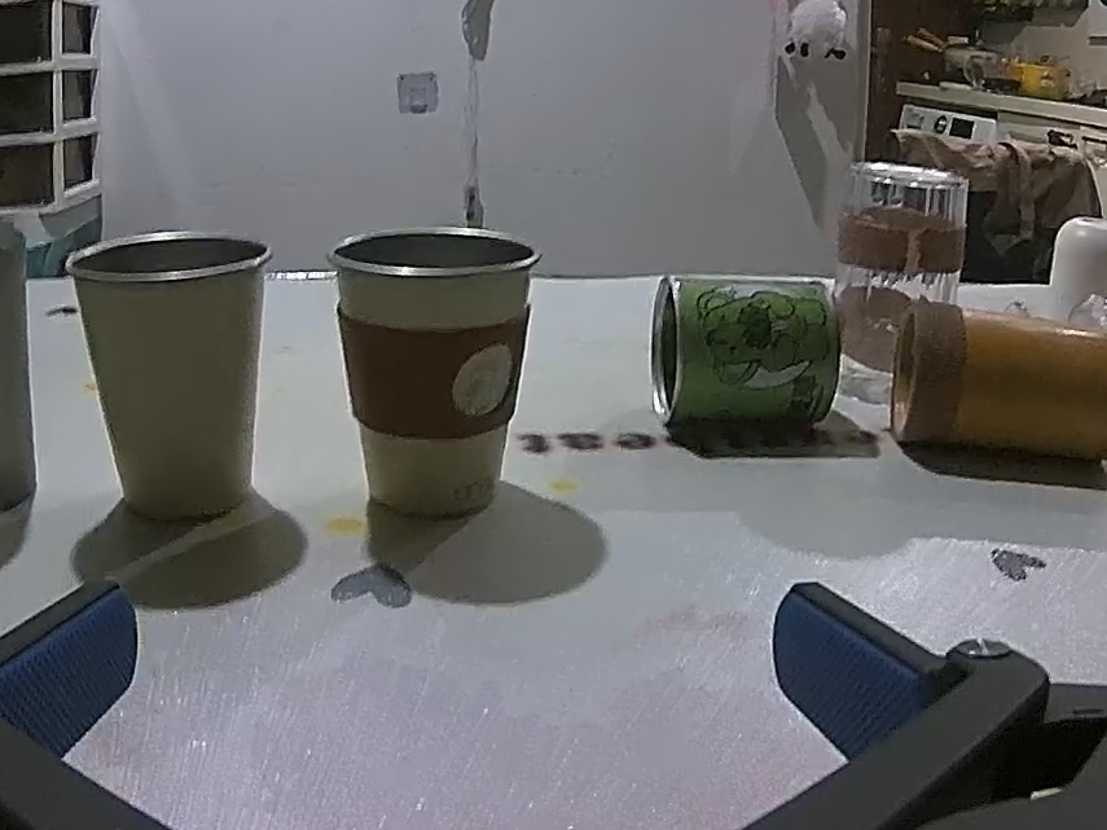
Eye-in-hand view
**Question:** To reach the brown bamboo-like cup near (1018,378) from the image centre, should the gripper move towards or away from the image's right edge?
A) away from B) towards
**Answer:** B

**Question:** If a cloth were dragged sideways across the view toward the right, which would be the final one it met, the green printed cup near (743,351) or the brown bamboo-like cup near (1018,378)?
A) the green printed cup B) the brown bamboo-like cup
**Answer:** B

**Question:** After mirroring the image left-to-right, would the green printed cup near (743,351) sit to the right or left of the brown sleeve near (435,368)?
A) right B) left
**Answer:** B

